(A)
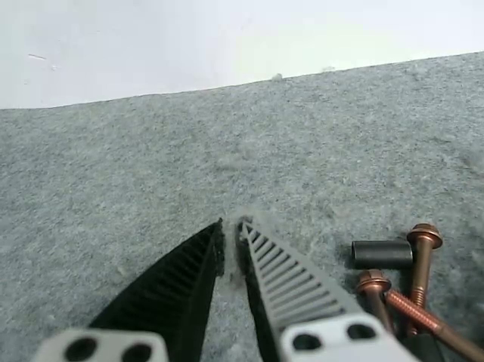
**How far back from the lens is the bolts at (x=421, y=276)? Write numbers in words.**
Twenty centimetres

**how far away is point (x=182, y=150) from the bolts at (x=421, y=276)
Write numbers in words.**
Twenty-five centimetres

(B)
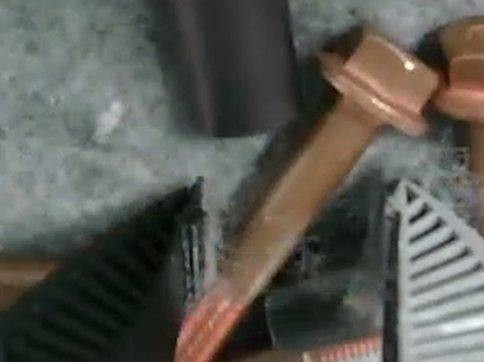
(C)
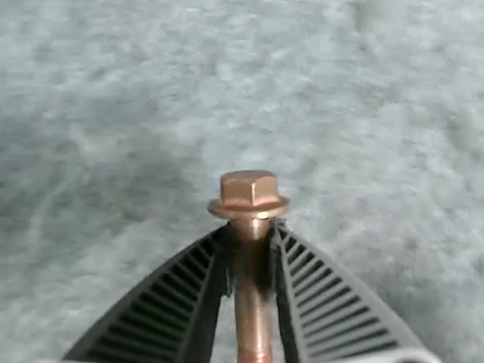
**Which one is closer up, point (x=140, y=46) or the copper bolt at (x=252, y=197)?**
The copper bolt at (x=252, y=197)

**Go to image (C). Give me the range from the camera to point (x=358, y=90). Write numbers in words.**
Eighteen centimetres

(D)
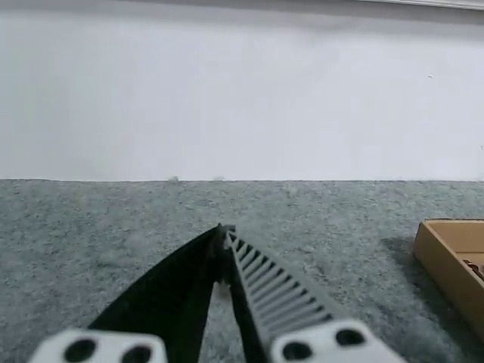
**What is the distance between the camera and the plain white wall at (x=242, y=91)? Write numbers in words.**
Forty-three centimetres

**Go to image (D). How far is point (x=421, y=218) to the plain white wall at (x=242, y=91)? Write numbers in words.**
Twenty-seven centimetres

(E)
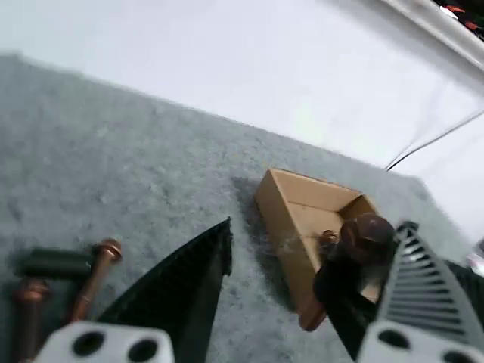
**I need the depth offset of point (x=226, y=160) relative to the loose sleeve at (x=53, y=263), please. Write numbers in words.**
Twenty-two centimetres

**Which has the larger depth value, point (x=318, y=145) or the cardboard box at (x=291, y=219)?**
Point (x=318, y=145)

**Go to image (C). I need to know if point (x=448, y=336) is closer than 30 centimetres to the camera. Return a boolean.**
True

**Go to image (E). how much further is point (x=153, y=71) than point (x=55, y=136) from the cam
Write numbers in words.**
Thirteen centimetres

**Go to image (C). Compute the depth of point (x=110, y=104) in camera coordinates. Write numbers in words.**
Seventeen centimetres

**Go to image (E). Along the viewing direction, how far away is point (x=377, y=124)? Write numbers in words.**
Sixty-three centimetres

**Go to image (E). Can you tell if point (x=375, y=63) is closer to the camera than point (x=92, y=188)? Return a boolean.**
False

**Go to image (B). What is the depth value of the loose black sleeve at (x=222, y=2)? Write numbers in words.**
Ten centimetres

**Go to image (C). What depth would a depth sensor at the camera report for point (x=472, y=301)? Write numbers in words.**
Seventeen centimetres

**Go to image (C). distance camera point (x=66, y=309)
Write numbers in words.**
Sixteen centimetres

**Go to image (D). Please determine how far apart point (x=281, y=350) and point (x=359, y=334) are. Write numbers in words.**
Two centimetres

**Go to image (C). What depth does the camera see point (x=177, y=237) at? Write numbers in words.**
Seventeen centimetres

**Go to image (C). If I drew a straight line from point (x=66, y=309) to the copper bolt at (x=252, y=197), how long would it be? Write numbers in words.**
Nine centimetres

